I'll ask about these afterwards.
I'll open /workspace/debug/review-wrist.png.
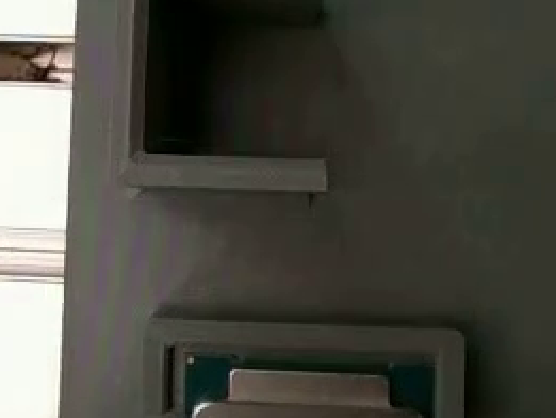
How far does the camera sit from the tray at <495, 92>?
165 millimetres
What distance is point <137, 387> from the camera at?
164 millimetres
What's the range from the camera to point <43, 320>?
171 millimetres
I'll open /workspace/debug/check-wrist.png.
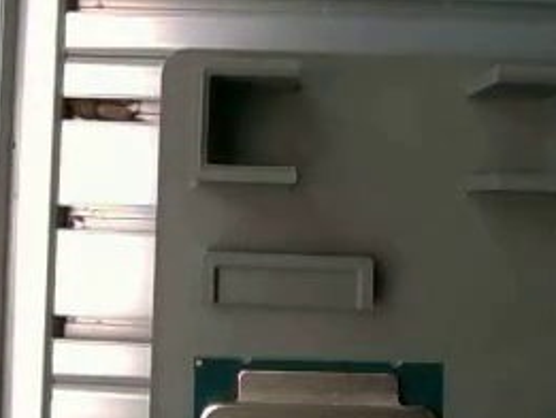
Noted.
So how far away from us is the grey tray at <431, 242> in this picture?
302 millimetres
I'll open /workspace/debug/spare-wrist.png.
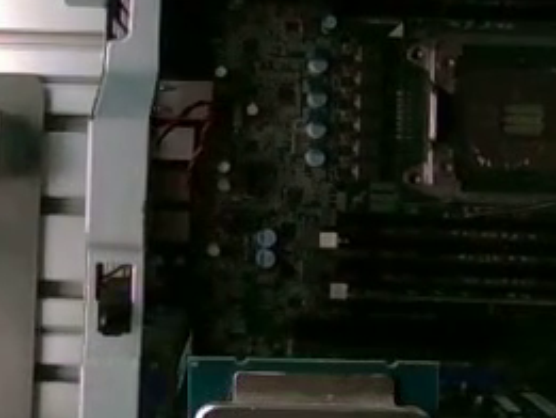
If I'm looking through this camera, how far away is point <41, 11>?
396 millimetres
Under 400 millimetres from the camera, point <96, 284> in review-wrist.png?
Yes
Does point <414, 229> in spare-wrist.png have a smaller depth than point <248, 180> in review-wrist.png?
No
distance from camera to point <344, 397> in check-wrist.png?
157 millimetres
